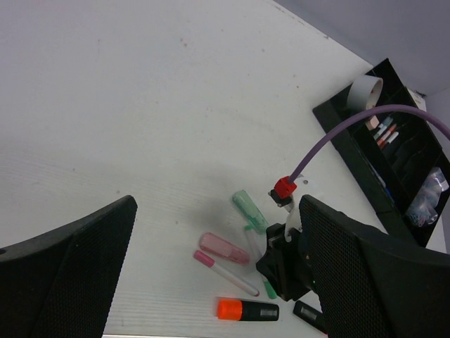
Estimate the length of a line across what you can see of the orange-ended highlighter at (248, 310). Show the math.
Physical size ≈ 2.7 cm
Endpoints: (247, 320), (249, 301)
Size in the image = √((249 − 247)² + (320 − 301)²) = 19 px
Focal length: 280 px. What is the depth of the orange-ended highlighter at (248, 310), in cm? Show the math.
Distance = focal length × physical size ÷ size in the image = 280 × 2.7 ÷ 19 = 39.8 cm
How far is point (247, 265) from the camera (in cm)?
43.1
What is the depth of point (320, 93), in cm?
63.1
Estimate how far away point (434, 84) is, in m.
0.86
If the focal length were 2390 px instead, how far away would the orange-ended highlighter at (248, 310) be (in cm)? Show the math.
Distance = focal length × physical size ÷ size in the image = 2390 × 2.7 ÷ 19 = 339.6 cm
